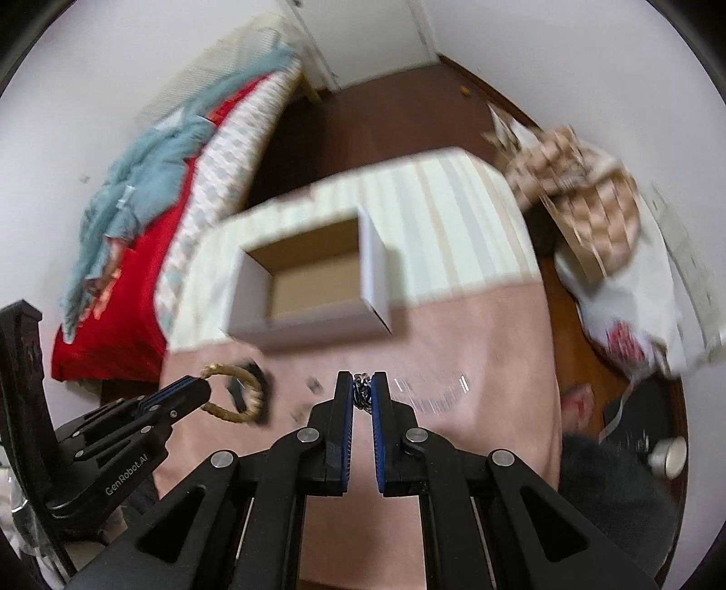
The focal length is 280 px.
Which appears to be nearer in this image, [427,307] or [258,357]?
[427,307]

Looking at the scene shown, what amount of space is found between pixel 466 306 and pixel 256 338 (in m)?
0.24

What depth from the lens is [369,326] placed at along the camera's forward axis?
28.8 centimetres

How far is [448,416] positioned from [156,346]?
24.17 inches

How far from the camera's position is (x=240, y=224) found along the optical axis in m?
0.50

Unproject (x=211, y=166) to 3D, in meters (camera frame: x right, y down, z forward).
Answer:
(-0.453, -0.427, 0.678)

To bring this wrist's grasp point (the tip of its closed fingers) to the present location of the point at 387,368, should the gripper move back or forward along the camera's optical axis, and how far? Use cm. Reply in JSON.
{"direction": "forward", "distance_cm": 15.8}

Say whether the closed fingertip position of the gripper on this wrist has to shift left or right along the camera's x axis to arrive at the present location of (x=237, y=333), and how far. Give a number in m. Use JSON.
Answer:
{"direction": "left", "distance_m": 0.149}

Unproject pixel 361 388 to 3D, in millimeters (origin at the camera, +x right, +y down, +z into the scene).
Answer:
(0, 36, 122)

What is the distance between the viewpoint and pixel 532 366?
234 mm

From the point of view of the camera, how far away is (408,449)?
0.235ft

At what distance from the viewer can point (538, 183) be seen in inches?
19.39

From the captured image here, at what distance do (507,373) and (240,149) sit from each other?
91.4cm

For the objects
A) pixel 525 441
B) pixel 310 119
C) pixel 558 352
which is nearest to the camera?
pixel 525 441

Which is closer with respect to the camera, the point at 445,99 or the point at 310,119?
the point at 445,99

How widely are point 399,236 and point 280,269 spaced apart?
0.18 metres

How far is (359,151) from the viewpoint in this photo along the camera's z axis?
123.5cm

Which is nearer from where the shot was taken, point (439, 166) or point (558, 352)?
point (439, 166)

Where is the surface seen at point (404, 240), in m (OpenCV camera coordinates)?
(0.055, -0.086, 0.347)

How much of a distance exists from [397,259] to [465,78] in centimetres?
188.7

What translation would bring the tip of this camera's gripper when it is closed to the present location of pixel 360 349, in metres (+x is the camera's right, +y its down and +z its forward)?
(-0.003, 0.009, 0.178)

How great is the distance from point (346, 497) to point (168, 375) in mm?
379

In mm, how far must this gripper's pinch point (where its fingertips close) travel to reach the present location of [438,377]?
158

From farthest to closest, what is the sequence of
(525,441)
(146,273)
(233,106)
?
(233,106) → (146,273) → (525,441)

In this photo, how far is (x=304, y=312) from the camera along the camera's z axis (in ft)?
1.15

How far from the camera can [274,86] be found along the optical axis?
40.27 inches

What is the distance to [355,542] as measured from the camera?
0.703 ft
